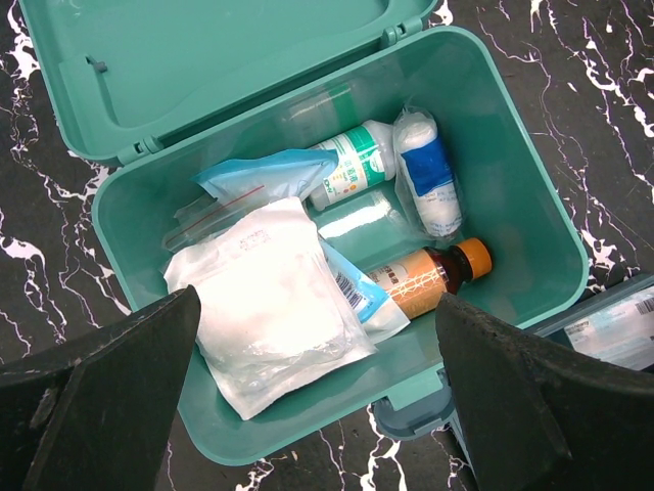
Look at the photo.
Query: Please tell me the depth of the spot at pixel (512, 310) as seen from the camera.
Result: approximately 9.0 in
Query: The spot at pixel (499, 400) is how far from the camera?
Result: approximately 3.7 in
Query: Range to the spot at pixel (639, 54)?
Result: approximately 13.0 in
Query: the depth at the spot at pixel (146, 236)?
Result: approximately 9.4 in
